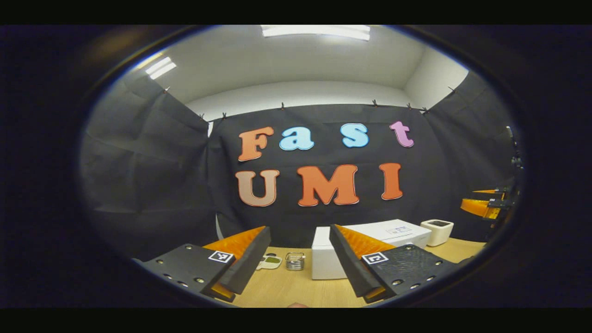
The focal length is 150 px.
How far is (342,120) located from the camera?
1.022 m

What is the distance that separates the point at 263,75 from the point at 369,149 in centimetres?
179.2

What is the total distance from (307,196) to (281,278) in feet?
1.866

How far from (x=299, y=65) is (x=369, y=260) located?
2182 mm

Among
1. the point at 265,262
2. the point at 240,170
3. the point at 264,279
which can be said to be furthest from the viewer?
the point at 240,170

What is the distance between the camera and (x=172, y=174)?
0.703m

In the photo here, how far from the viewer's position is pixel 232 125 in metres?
1.225

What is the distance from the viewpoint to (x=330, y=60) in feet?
4.631

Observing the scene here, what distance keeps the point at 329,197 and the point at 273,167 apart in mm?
431

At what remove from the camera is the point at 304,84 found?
5.538ft

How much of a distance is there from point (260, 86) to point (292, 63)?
0.588 m

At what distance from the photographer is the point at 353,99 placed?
159.1 centimetres

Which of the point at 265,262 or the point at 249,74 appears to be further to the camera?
the point at 249,74

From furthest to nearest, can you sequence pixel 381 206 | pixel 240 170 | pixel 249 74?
pixel 249 74 > pixel 240 170 > pixel 381 206

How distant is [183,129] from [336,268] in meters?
1.393

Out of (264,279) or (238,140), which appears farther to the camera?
(238,140)

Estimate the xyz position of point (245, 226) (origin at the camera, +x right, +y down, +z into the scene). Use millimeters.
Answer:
(-371, 474, 963)

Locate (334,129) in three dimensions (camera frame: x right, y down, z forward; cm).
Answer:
(28.2, -32.8, 101.8)

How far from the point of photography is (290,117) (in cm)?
115.6

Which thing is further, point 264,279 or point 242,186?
point 242,186

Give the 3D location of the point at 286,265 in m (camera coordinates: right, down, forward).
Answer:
(-0.044, 0.524, 0.571)

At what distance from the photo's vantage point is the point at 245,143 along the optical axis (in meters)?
1.124

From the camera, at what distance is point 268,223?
921 millimetres
